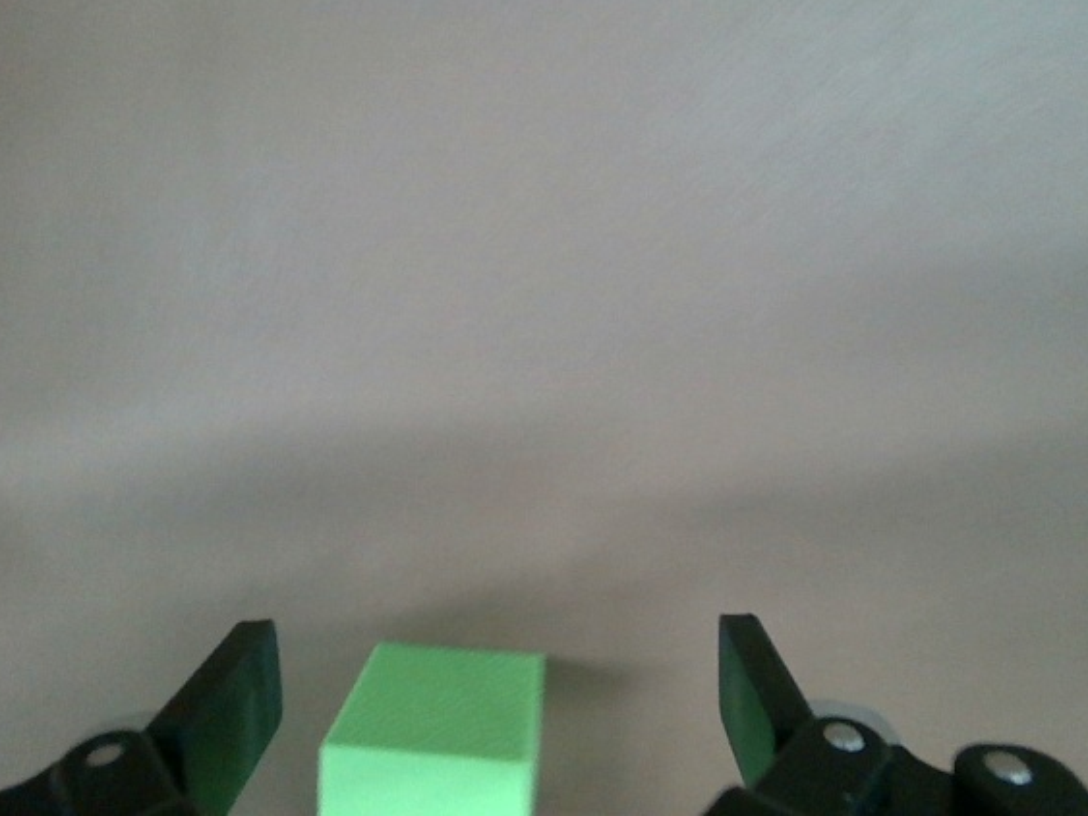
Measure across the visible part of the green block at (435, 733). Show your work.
Real span: about 5.9 cm
Endpoints: (332, 727), (540, 741)
Apparent span = sqrt((540 - 332)^2 + (741 - 727)^2) = 208 px
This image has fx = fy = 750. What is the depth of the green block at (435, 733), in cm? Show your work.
Depth = focal length * real span / apparent span = 750 * 5.9 / 208 = 21.3 cm
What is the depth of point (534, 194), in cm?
25.3
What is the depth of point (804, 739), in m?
0.106
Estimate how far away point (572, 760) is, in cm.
27.2
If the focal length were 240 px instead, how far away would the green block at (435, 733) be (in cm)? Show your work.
Depth = focal length * real span / apparent span = 240 * 5.9 / 208 = 6.8 cm
